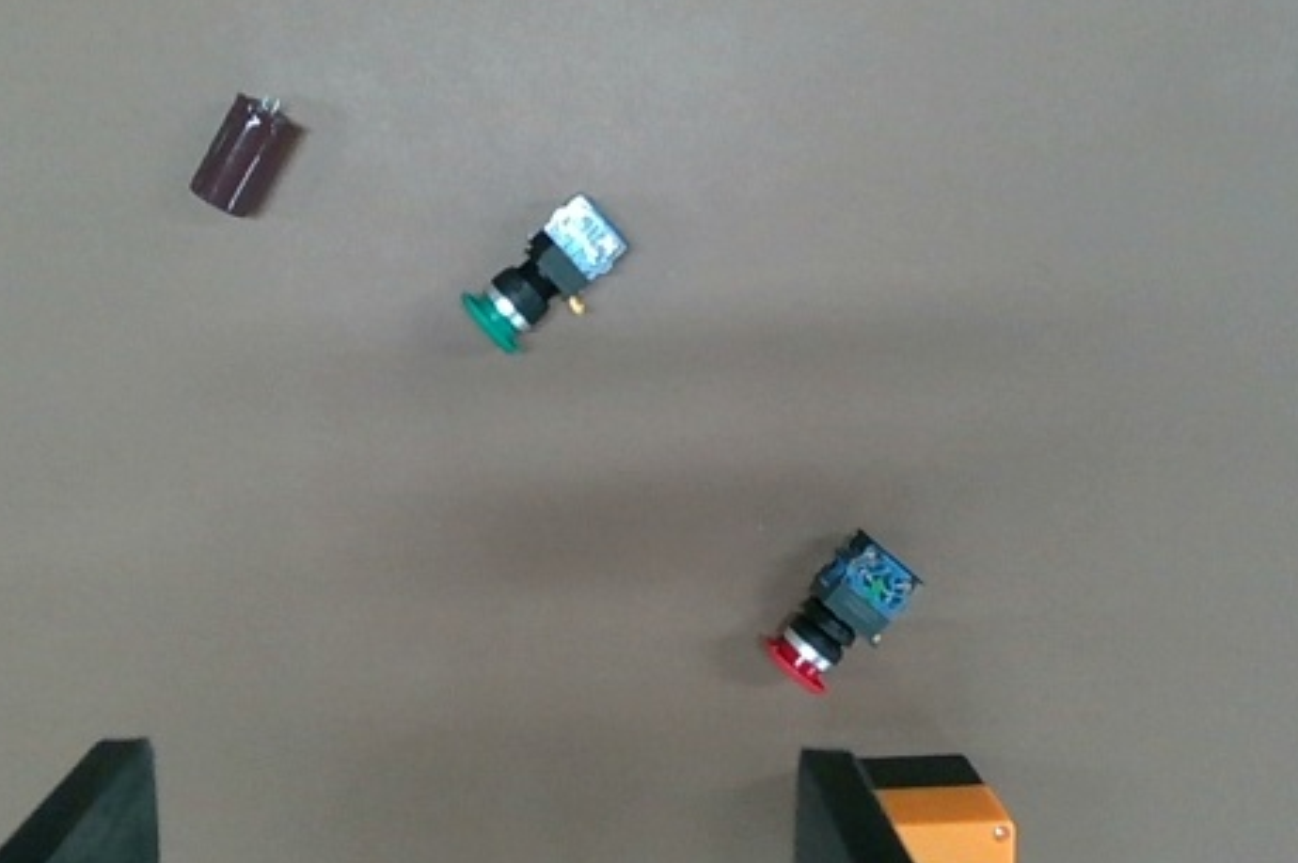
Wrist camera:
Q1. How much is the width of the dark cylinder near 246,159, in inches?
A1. Close to 1.3 inches.

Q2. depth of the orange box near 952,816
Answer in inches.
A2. I'd estimate 20.3 inches.

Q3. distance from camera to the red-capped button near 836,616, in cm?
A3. Approximately 53.5 centimeters.

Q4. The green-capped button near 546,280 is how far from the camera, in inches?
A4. Depth: 20.2 inches.

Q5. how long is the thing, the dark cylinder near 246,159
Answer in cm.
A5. Roughly 5.6 centimeters.

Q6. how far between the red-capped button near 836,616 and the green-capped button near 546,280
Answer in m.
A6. About 0.217 meters, straight-line.

